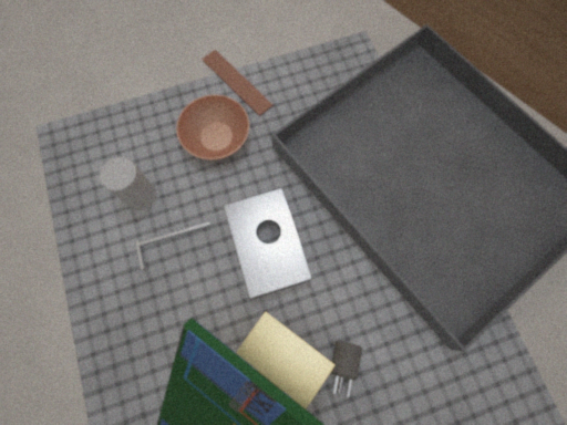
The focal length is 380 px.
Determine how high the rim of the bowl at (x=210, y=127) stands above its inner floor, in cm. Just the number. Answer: 2.4
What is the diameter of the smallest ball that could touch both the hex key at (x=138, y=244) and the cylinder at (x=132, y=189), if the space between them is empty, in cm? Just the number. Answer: 3.6
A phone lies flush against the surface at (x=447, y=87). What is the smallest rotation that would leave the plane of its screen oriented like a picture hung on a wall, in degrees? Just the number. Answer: 90
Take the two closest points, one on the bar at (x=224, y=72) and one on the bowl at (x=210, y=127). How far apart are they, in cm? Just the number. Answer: 2.3
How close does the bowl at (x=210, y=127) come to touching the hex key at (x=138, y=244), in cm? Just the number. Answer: 6.8
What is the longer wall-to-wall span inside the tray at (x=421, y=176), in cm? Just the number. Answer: 28.3
